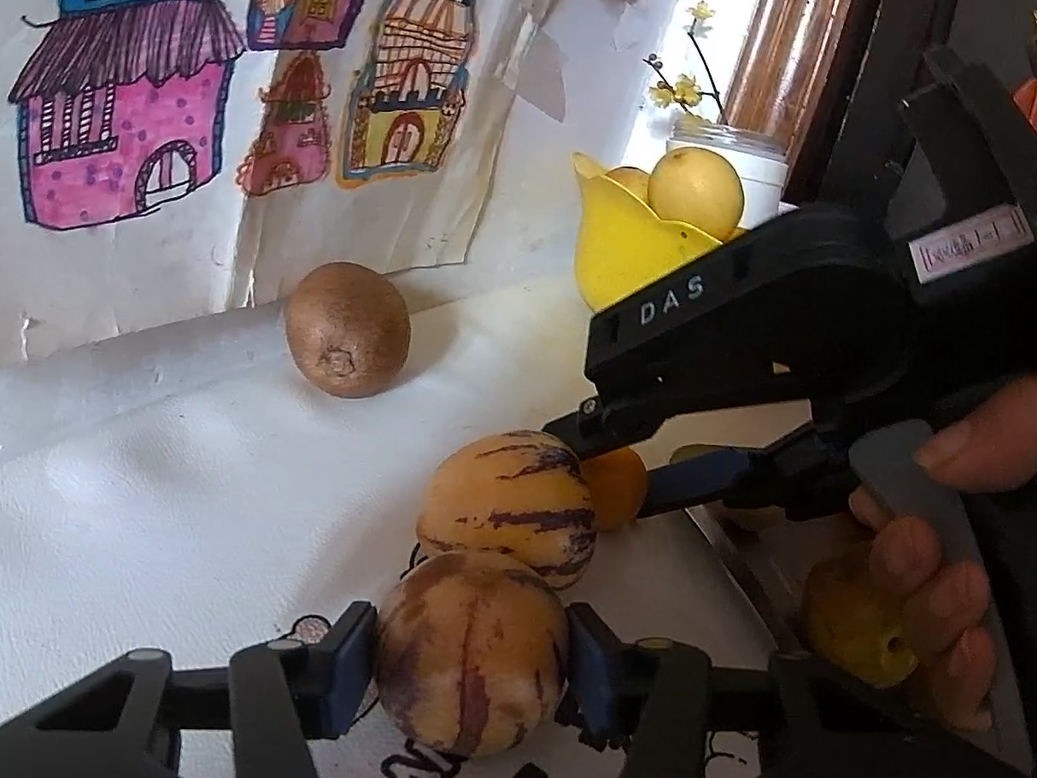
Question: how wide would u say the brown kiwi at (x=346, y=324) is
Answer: 5.1 cm

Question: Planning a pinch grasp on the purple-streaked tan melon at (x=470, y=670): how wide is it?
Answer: 4.0 cm

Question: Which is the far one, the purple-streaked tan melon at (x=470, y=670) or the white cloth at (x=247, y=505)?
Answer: the white cloth

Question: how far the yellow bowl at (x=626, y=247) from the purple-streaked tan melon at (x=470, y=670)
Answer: 30.5 cm

